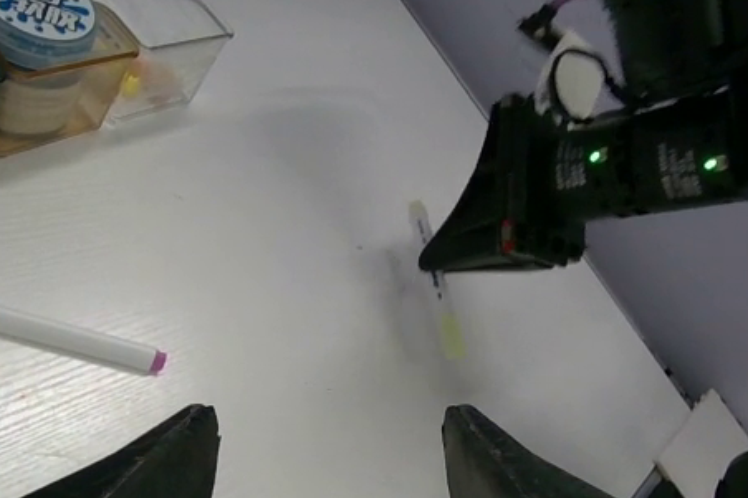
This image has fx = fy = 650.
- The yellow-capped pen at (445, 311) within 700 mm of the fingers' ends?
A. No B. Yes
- B
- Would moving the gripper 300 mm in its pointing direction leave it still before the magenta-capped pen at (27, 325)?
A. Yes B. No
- B
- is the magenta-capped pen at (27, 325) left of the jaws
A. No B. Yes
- B
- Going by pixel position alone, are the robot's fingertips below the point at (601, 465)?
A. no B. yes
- A
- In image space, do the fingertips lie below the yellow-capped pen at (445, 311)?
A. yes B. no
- A
